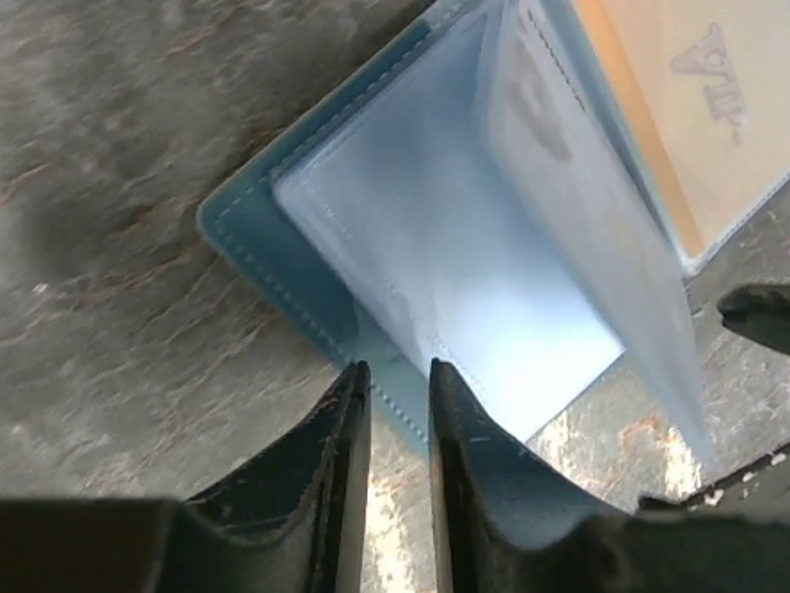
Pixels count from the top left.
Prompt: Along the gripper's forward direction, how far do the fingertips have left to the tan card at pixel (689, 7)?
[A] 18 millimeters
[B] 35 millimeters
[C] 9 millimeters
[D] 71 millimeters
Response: [D] 71 millimeters

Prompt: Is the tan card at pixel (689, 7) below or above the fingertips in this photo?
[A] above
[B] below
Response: [A] above

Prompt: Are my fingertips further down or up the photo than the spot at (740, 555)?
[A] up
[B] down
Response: [A] up

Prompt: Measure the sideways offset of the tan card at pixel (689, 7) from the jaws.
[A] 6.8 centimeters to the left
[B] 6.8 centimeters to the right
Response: [B] 6.8 centimeters to the right

